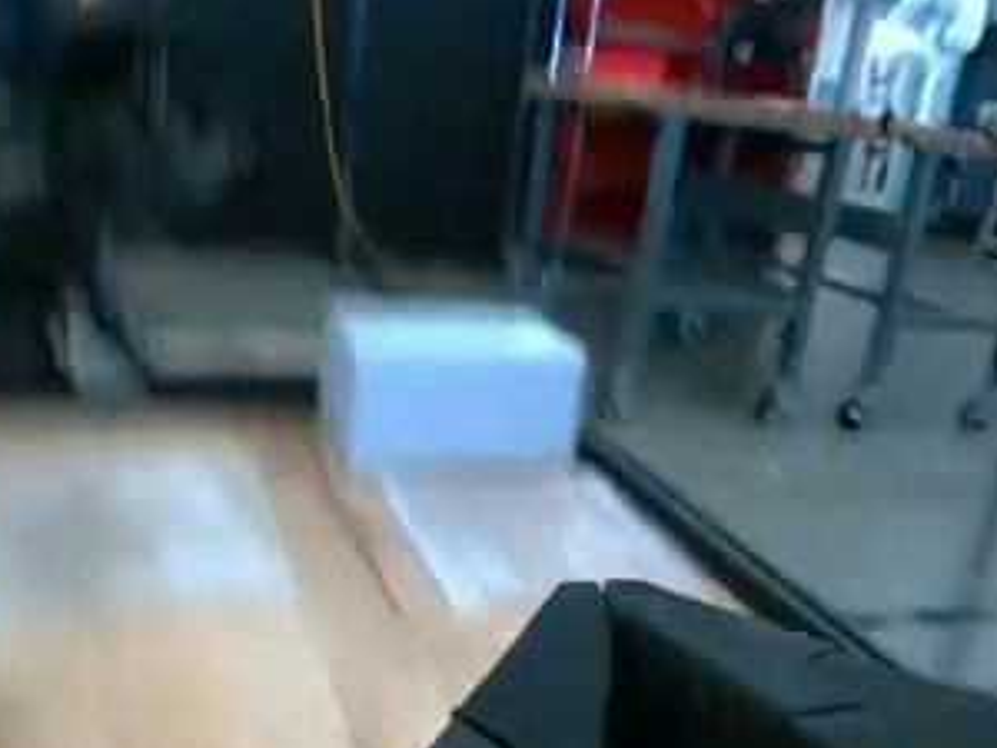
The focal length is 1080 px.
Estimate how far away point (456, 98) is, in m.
3.922
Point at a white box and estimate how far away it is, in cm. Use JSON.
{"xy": [446, 377], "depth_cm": 67.9}
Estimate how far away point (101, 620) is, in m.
0.464
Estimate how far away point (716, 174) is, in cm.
413.4
